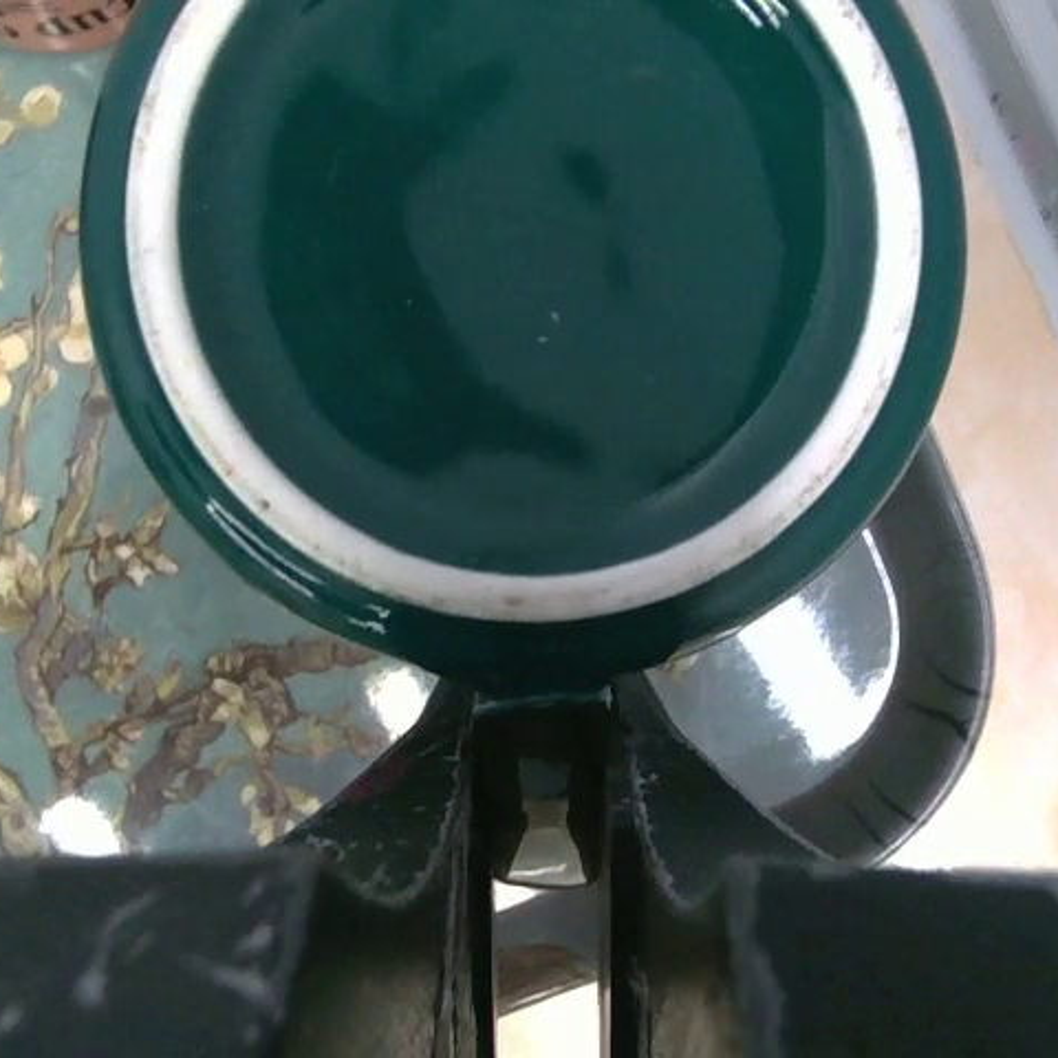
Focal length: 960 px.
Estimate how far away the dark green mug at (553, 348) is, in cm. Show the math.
Real span ~ 8.1 cm
Edge pixels: (100, 348), (951, 348)
Span in pixels = 951 - 100 = 851 px
Distance = focal length * real span / span in pixels = 960 * 8.1 / 851 = 9.1 cm
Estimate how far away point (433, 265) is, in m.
0.097
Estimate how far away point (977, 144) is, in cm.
17.5
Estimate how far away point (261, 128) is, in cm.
9.3
